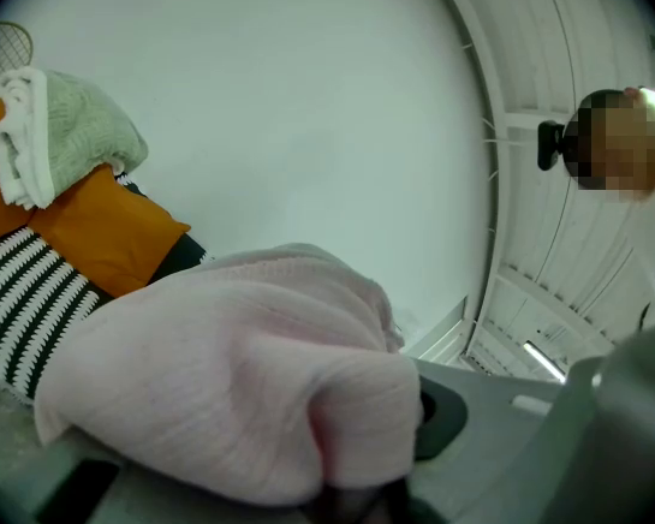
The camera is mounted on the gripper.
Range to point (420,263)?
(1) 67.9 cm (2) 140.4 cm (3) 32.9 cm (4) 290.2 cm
2

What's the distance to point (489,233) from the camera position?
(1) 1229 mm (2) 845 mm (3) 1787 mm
3

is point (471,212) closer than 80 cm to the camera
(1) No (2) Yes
1

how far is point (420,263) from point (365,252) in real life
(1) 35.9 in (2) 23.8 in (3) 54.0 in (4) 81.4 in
2

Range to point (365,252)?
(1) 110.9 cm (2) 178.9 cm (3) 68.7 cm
1

